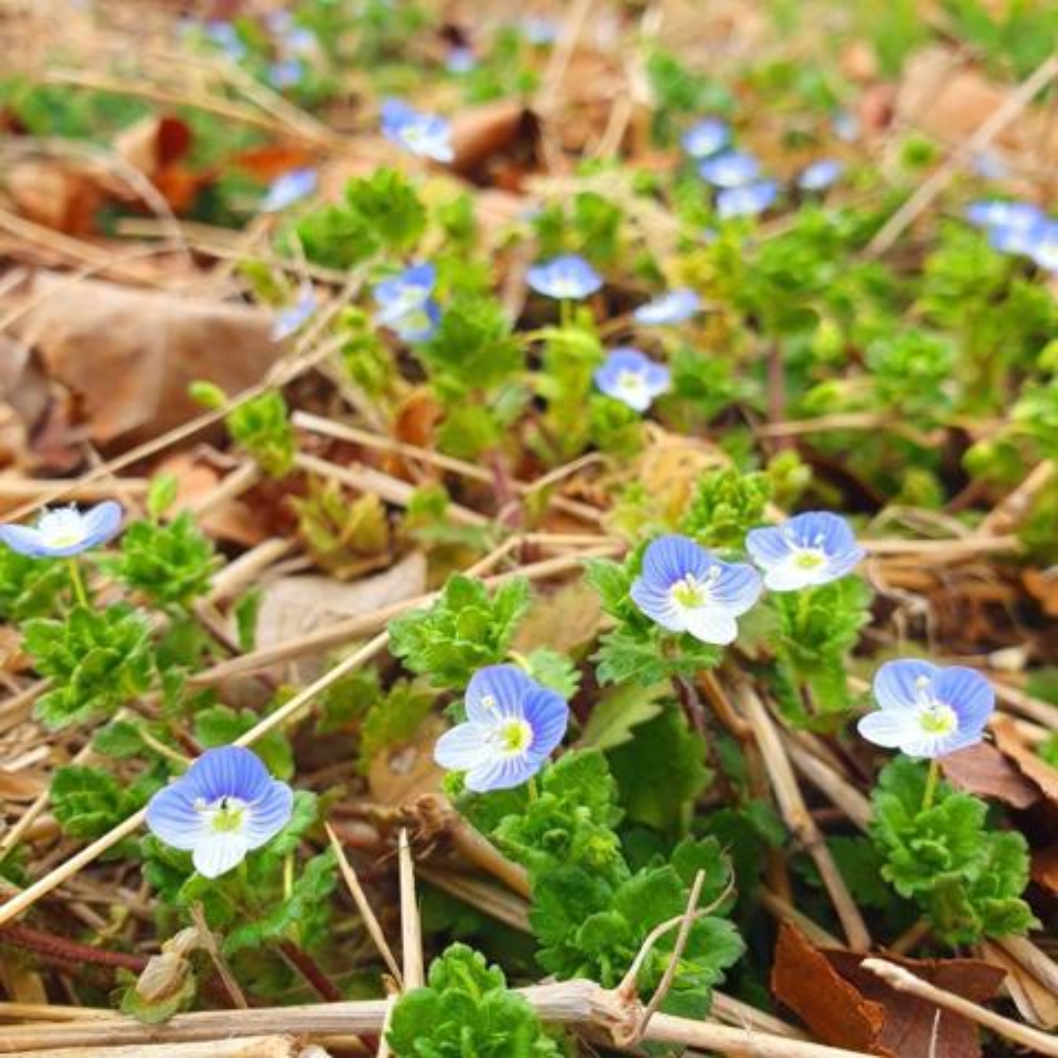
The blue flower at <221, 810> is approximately 1.0 cm in width.
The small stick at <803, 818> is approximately 0.2 cm in width.
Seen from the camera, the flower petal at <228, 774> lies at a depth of 15.1 cm.
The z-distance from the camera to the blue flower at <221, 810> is 15.1 cm.
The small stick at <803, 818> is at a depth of 17.1 cm.
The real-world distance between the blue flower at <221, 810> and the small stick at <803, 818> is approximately 5.0 cm.
